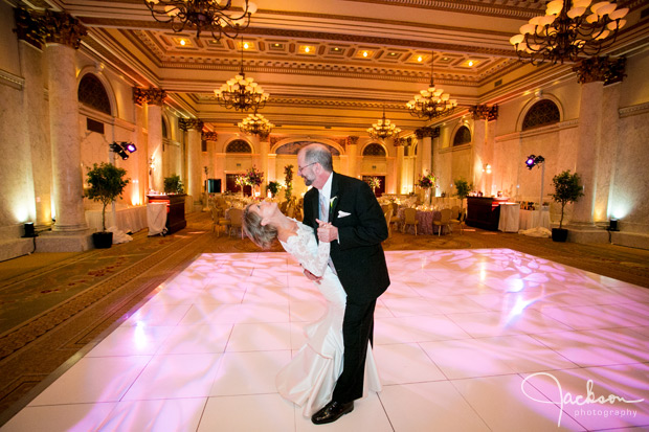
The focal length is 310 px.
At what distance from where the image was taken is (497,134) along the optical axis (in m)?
12.7

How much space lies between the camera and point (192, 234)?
9.23m

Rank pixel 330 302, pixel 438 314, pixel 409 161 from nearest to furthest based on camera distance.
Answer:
1. pixel 330 302
2. pixel 438 314
3. pixel 409 161

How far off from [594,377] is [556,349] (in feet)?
1.31

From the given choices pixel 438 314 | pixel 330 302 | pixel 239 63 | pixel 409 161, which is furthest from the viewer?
pixel 409 161

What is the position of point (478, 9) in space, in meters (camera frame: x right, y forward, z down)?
(3.72, 7.35, -4.96)

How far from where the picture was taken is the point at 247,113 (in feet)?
48.8

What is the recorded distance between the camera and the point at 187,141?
1611cm

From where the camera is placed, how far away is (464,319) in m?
3.29

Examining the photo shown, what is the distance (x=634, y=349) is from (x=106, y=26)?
10.2m

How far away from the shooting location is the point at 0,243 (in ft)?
18.5

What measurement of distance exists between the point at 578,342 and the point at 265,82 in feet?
37.1

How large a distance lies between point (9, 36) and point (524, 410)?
9.83m

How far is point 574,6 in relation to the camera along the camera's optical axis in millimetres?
4664

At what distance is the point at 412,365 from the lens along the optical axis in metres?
2.39

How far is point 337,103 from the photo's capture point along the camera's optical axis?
50.4 ft

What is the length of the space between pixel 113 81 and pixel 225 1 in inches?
250

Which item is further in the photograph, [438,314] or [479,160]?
[479,160]

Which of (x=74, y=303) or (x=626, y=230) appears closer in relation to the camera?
(x=74, y=303)

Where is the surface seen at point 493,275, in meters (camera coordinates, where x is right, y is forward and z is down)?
(2.77, 5.00, 0.98)

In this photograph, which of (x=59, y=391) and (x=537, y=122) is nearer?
(x=59, y=391)

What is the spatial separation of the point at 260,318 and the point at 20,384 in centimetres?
186

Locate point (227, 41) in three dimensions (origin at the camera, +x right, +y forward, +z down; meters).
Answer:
(-2.89, 9.12, -5.22)
